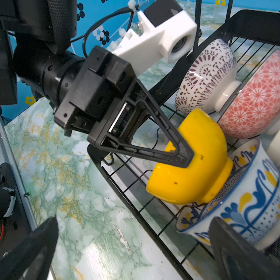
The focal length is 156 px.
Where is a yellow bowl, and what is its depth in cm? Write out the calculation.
Position in the image: (199, 170)
Endpoints: (168, 202), (216, 123)
Apparent size = sqrt((216 - 168)^2 + (202 - 123)^2) = 92 px
Actual size: about 8.6 cm
Distance from the camera = focal length * actual size / apparent size = 156 * 8.6 / 92 = 14.6 cm
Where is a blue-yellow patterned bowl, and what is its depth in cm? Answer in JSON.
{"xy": [247, 201], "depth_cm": 11.4}
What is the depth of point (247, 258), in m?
0.064
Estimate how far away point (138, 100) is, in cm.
13.5
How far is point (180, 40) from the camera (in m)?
0.147
